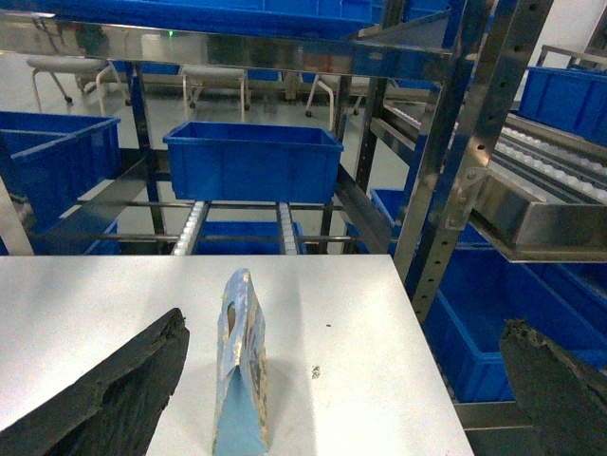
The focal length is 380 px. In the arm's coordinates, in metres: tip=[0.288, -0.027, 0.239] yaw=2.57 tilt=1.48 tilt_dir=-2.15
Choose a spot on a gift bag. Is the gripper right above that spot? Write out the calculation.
Gift bag: at (242, 374)
Where the gripper would land: below the picture
Offset right in the picture ≈ -0.054 m
Offset up in the picture ≈ 0.121 m
Picture right, in the arm's axes = (cos(yaw), sin(yaw)) = (cos(2.57), sin(2.57)) = (-0.841, 0.541)
Picture up, in the arm's axes = (-sin(yaw), cos(yaw)) = (-0.541, -0.841)
Move = offset right · picture right + offset up · picture up = -0.054 · (-0.841, 0.541) + 0.121 · (-0.541, -0.841) = (-0.020, -0.131) m
Goal = tip + move = (0.288, -0.027) + (-0.020, -0.131) = (0.268, -0.158) m
Distance to move = √((-0.020)² + (-0.131)²) = 0.133 m
Lined up (within 0.02 m)? 0.133 ≥ 0.02, so no
